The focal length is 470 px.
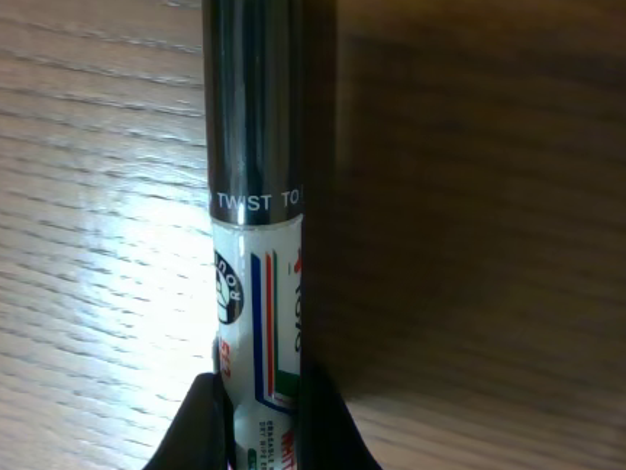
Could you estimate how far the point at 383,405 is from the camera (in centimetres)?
10.0

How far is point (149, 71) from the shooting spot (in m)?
0.078

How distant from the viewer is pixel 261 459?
0.060m

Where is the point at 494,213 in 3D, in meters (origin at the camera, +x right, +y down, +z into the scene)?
(0.030, -0.004, 0.084)

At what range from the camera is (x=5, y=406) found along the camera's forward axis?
0.110 metres

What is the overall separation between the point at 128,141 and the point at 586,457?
0.109 metres

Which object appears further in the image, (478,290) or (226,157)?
(478,290)

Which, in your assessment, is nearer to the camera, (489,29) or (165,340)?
(489,29)

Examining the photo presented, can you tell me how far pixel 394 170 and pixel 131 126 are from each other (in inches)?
1.87

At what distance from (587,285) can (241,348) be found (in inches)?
2.39

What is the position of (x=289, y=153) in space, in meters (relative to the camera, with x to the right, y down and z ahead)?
(-0.004, -0.012, 0.070)

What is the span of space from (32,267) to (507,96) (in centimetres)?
9.6

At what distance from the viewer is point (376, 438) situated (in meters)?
0.103

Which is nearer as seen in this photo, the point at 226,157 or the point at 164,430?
the point at 226,157

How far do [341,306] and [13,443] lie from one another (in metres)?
0.096

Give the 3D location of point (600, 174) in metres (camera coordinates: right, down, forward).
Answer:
(0.045, -0.010, 0.080)

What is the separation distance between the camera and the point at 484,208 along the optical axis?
0.083m

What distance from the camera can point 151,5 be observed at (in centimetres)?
7.4

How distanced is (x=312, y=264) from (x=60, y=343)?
6.2cm

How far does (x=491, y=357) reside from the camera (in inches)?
3.70

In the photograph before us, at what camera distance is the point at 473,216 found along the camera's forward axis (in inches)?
3.31
